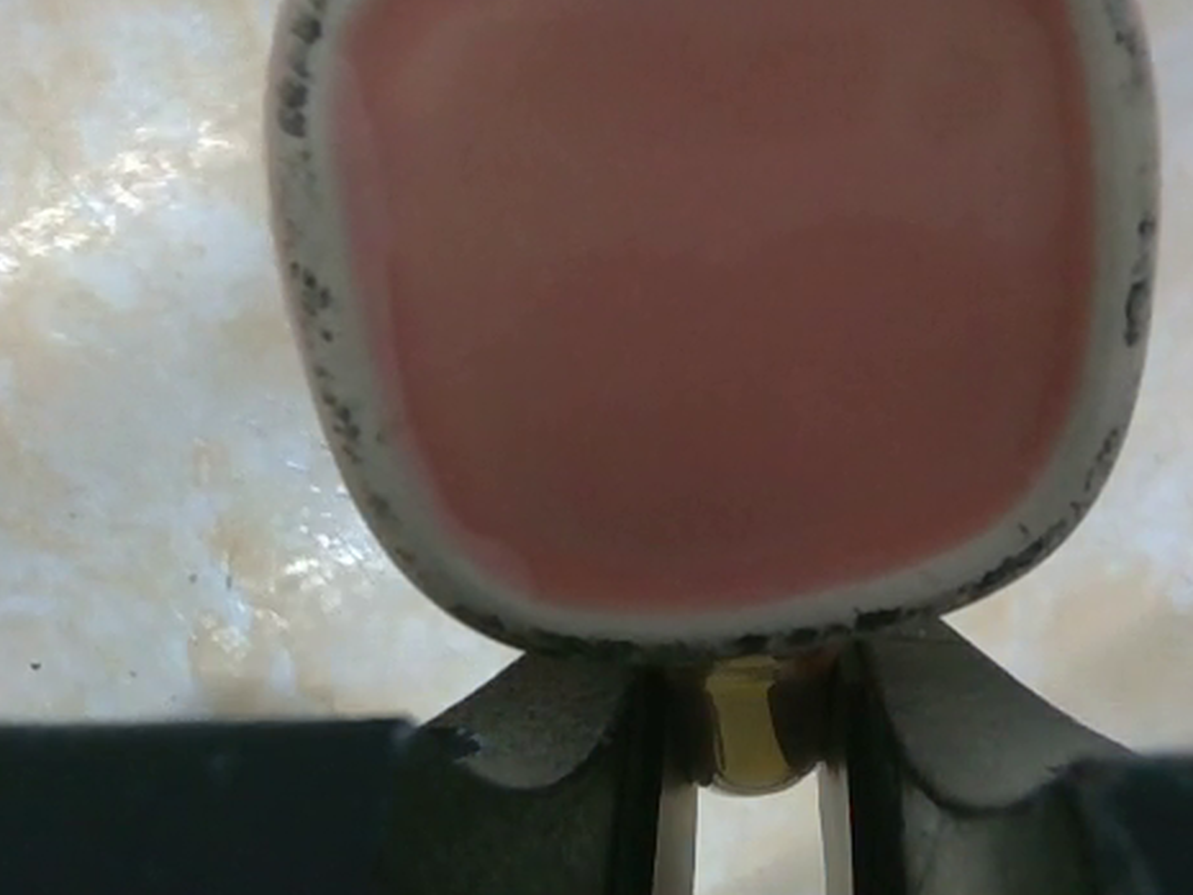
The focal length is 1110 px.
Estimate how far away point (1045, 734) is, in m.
0.076
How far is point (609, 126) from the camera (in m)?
0.073
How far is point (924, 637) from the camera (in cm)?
9.8
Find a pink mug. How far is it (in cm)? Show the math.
Position in the image: (714, 101)
Opposite edges: (275, 219), (1155, 219)
Span in the image = 1155 - 275 = 880 px
Actual span ≈ 6.1 cm
Distance from the camera = focal length × actual span / span in the image = 1110 × 6.1 / 880 = 7.7 cm
